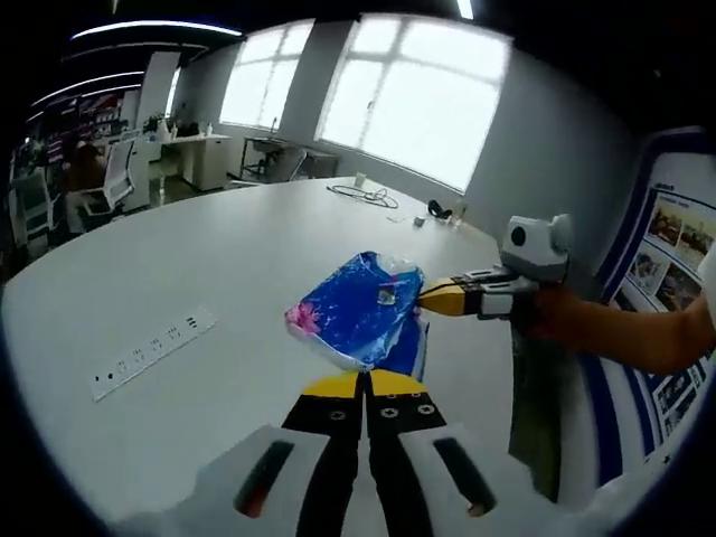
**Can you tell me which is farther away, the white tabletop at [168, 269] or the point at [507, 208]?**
the point at [507, 208]

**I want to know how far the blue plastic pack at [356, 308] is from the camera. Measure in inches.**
6.0 in

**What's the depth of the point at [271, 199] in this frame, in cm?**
88.6 cm

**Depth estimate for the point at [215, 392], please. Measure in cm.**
24.9 cm

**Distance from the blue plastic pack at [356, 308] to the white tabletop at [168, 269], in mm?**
500 mm

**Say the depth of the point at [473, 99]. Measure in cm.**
158.2 cm

